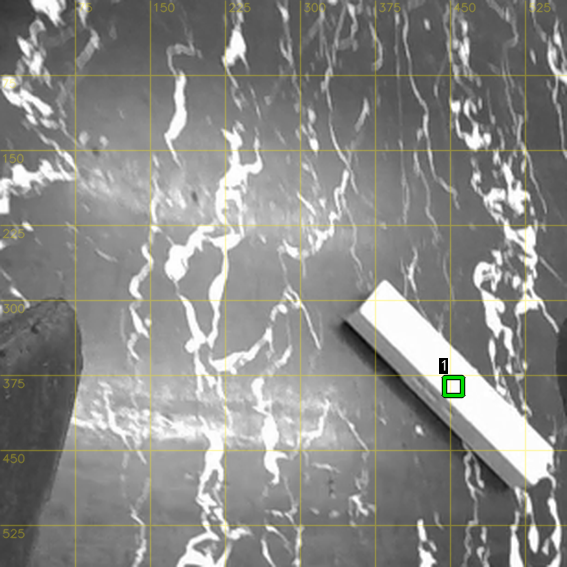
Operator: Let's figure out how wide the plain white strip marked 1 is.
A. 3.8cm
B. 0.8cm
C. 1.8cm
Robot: A. 3.8cm
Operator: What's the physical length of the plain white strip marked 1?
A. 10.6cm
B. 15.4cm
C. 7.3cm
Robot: B. 15.4cm
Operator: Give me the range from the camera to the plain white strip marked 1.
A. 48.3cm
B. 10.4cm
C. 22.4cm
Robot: A. 48.3cm
